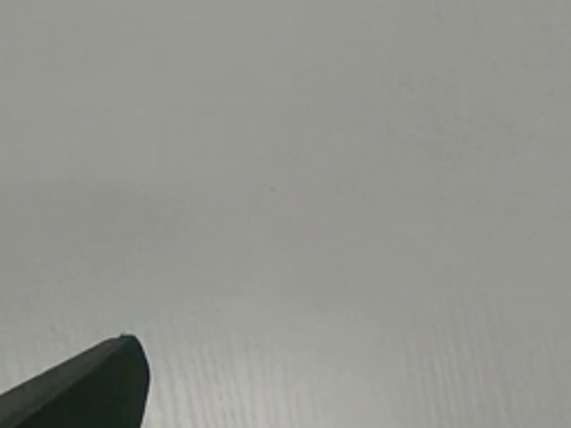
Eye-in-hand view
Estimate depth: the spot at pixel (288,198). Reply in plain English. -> 34.1 cm, roughly.
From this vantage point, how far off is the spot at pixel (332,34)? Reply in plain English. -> 37.0 cm or so.
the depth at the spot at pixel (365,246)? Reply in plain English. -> Roughly 34.9 cm from the viewpoint.
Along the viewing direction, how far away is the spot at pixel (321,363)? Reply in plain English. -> Close to 32.8 cm.
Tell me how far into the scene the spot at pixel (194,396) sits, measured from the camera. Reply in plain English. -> 30.6 cm, roughly.
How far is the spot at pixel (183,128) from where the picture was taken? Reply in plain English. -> 33.1 cm from the camera.
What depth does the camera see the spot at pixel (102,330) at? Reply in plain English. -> The camera is 30.0 cm from the spot at pixel (102,330).
